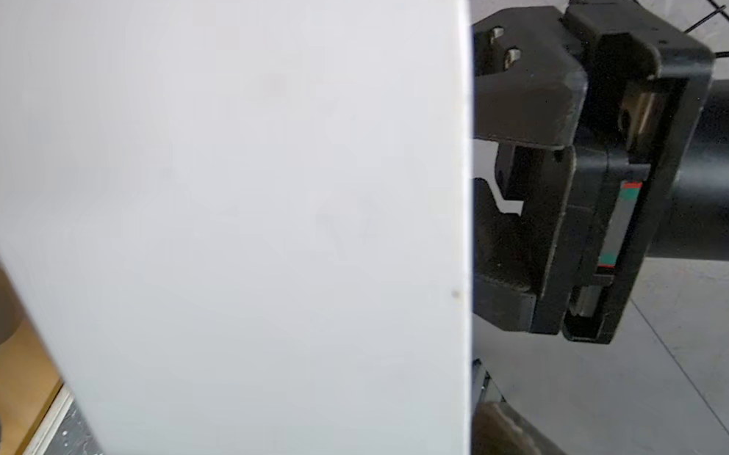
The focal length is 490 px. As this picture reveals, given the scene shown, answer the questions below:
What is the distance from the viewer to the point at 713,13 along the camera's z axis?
1.711ft

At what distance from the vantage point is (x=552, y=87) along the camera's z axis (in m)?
0.143

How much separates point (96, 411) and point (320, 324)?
0.040 meters

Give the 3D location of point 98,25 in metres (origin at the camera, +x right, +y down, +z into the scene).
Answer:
(-0.028, -0.020, 0.046)

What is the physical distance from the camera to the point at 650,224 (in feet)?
0.558

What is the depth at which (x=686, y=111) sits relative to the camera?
0.155 meters

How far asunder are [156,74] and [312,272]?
28 mm

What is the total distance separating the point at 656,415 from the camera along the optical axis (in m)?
0.635

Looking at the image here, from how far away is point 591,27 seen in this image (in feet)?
0.517

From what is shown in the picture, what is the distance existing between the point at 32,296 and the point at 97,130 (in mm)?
29

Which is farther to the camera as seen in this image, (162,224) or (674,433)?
(674,433)

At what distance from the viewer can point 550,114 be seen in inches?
5.79

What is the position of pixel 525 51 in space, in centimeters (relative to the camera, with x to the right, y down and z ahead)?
(4.4, -4.9, 15.5)

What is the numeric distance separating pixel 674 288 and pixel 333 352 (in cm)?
61.2

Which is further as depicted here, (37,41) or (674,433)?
(674,433)

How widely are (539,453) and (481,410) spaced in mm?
15

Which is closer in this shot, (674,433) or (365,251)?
(365,251)

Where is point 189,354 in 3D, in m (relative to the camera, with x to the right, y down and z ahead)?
(-0.024, 0.016, 0.066)

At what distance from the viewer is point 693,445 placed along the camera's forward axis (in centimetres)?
63.0

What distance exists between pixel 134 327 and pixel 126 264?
11 mm

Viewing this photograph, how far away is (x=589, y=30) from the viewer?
158 millimetres
